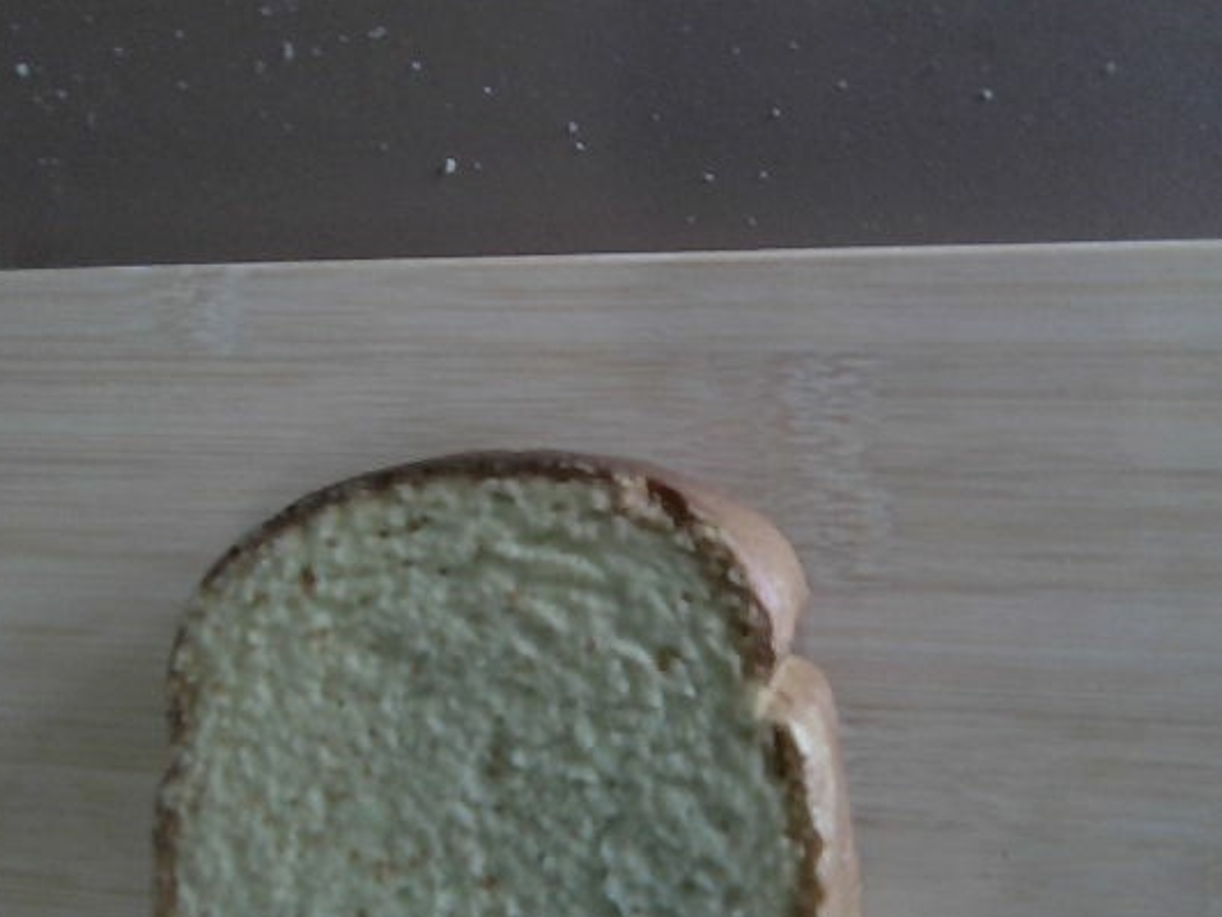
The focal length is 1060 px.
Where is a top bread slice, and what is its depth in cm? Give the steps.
Position in the image: (506, 782)
Opposite edges: (173, 746), (837, 746)
Apparent span = 837 − 173 = 664 px
Physical span ≈ 9.7 cm
Depth = focal length × physical span / apparent span = 1060 × 9.7 / 664 = 15.5 cm
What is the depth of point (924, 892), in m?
0.171
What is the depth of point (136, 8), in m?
0.211
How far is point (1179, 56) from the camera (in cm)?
18.0
